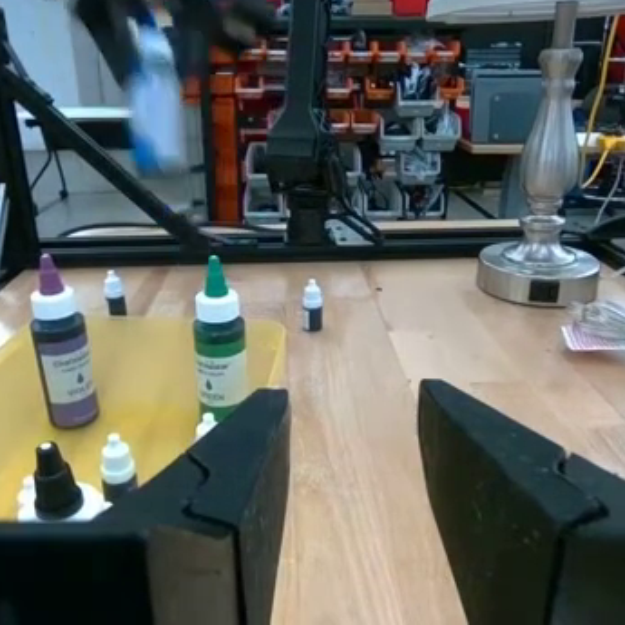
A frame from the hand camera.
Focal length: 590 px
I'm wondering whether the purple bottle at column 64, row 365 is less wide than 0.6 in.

no

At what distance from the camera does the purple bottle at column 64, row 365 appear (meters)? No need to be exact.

Estimated at 0.38 m.

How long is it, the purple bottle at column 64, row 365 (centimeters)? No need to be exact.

Best guess, 12 cm.

